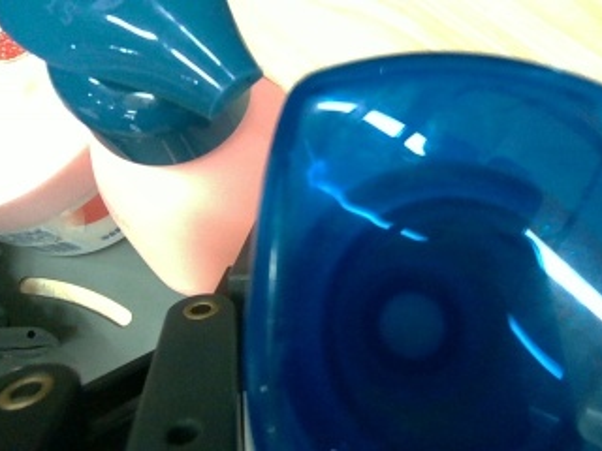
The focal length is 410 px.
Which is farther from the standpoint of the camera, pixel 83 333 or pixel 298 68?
pixel 298 68

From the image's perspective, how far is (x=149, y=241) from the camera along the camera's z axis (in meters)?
0.111

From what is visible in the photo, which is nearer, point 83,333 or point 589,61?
point 83,333

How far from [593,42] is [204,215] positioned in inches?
10.06

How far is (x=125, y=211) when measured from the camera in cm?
10.9

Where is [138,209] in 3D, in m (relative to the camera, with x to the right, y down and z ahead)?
(-0.041, -0.004, 0.105)

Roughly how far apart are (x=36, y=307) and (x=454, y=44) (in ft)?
0.844

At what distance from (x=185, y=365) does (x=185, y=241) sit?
0.038 meters

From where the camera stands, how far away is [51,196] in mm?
144

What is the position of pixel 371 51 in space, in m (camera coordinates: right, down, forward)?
(0.040, -0.099, 0.231)

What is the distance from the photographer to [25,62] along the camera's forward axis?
14.8cm

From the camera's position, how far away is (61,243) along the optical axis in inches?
7.00

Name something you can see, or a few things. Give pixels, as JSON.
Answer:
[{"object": "blue-capped bottle", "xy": [480, 262]}]

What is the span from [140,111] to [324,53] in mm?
178

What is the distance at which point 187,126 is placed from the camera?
0.264 ft

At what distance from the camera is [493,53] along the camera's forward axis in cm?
22.7

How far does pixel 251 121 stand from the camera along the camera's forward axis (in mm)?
97

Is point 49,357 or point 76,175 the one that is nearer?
point 76,175
